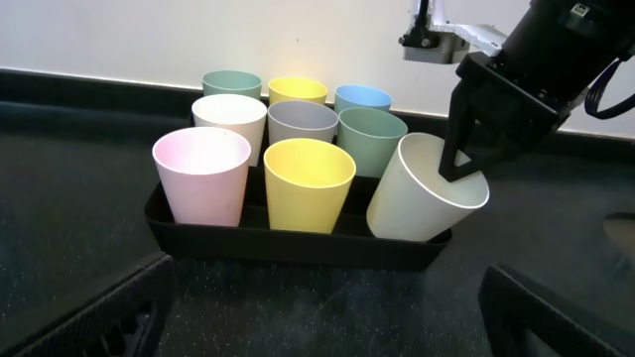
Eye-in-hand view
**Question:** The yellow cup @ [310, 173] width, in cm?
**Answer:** Approx. 6.6 cm

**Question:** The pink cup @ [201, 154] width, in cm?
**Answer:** Approx. 6.7 cm

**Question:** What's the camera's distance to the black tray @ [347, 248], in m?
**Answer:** Approx. 0.274 m

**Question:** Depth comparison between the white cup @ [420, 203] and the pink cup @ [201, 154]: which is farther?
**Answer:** The pink cup

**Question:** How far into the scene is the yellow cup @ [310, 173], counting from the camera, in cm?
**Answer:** Approx. 31.4 cm

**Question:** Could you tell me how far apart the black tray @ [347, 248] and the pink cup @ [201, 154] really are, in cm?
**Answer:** Approx. 15.5 cm

